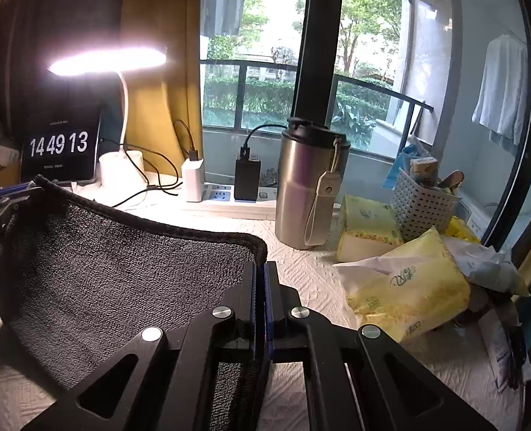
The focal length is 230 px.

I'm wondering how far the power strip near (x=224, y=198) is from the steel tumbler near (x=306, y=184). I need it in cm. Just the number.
15.6
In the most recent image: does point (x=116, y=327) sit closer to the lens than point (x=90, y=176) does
Yes.
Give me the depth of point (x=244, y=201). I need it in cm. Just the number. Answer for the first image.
36.7
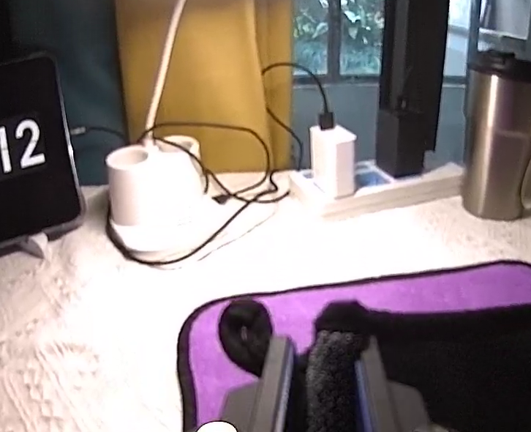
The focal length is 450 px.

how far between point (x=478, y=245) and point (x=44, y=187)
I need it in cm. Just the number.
41.7
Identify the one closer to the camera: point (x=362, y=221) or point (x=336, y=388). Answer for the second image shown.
point (x=336, y=388)
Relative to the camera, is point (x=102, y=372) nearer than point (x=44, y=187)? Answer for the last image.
Yes.
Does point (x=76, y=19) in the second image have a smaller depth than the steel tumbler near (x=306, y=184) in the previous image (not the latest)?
No.
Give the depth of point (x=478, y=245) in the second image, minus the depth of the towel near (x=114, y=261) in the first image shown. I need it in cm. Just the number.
23.8
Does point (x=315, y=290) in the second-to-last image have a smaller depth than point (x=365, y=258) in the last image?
Yes.
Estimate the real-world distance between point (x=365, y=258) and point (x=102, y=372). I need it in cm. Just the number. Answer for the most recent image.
22.8
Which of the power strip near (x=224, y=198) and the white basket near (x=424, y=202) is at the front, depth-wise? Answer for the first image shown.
white basket
